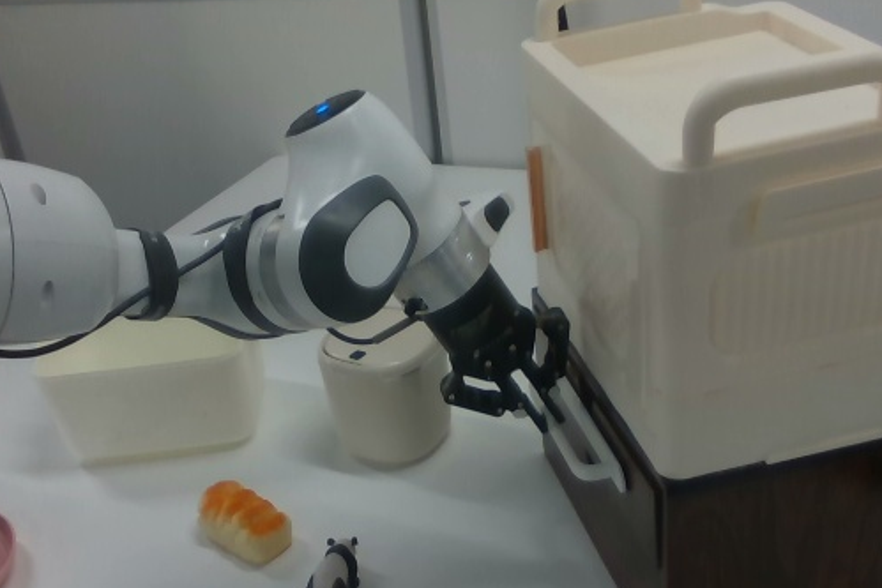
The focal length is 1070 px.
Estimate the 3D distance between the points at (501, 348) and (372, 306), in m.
0.182
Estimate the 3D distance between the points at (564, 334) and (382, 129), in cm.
24.9
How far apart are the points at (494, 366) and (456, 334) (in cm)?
5.6
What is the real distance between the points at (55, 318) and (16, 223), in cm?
5.9
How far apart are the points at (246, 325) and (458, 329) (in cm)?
17.4
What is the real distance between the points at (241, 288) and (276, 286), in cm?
4.1
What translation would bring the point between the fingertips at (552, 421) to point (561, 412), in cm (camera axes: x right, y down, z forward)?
0.6, -0.8, -1.3
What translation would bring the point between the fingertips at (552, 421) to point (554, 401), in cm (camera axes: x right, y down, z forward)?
-0.1, -1.8, -2.0
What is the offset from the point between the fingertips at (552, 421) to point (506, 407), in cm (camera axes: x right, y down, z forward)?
-4.5, -1.3, -2.5
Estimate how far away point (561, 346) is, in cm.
93.1
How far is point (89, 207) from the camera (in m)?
0.621
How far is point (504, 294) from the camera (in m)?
0.892
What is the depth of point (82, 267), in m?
0.610
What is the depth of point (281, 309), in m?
0.785
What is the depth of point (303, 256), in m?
0.748
